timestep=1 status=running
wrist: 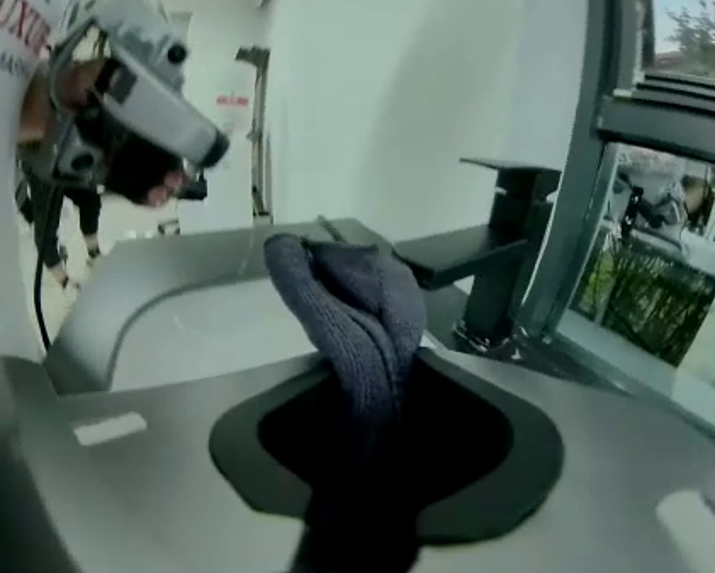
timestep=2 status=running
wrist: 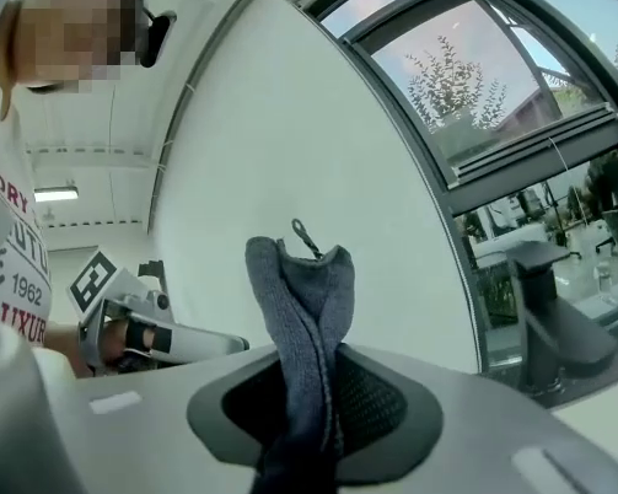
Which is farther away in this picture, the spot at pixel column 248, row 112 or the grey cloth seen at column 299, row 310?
Farther: the spot at pixel column 248, row 112

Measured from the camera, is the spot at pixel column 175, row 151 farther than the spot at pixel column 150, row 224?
No

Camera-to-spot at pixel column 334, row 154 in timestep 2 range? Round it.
Roughly 14in.

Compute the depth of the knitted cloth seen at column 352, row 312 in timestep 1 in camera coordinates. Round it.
I'd say 4in.

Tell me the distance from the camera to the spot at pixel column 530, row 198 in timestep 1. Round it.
Somewhere near 6in.

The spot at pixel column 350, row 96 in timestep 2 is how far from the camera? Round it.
Estimated at 13in.

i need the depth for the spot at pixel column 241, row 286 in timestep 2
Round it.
Approximately 25in.

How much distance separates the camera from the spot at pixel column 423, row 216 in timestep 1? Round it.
Somewhere near 16in.

